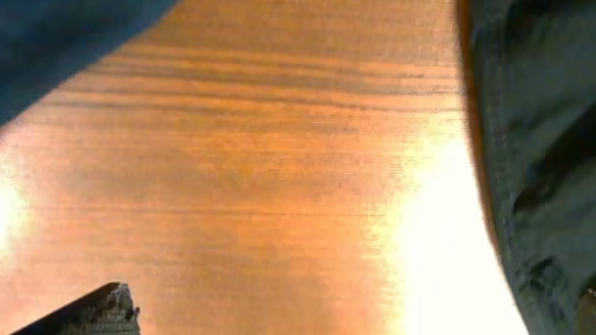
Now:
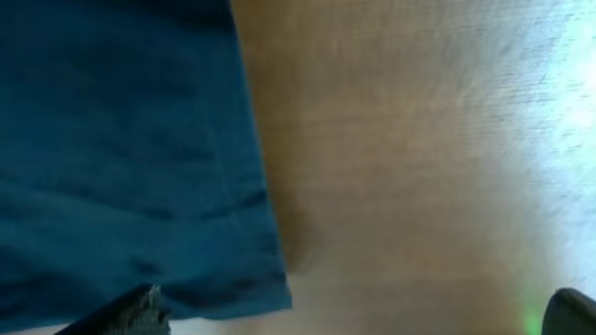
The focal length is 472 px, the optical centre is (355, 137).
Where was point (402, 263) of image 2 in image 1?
[276, 326]
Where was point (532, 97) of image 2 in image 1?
[352, 216]
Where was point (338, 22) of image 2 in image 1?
[258, 163]
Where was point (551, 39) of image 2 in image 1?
[358, 187]
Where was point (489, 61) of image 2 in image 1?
[329, 193]
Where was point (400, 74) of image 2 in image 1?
[285, 194]
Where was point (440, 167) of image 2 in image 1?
[303, 253]
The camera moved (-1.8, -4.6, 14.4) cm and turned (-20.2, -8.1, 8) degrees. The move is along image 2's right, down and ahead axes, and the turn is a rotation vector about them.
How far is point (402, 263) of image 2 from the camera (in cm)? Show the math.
Match in image 1: (276, 326)
Lens distortion: small
With the camera's turn undone = (276, 326) rotated by (20.2, 8.1, -8) degrees = (361, 153)
Shift in y = 153 - 263 = -110 px
Pixels from centre = 153 - 137 = 16 px
Depth = (focal length * move down - pixels from centre * move ahead) / shift = (472 * (-4.6) - 16 * 14.4) / (-110) = (-2171.2 - 230.4) / (-110) = -2401.6 / (-110) = 21.8 cm
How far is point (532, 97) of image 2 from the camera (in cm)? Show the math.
Match in image 1: (352, 216)
Lens distortion: small
With the camera's turn undone = (352, 216) rotated by (20.2, 8.1, -8) degrees = (419, 43)
Shift in x = 419 - 532 = -113 px
Pixels from centre = 419 - 355 = 64 px
Depth = (focal length * move right - pixels from centre * move ahead) / shift = (472 * (-1.8) - 64 * 14.4) / (-113) = (-849.6 - 921.6) / (-113) = -1771.2 / (-113) = 15.7 cm
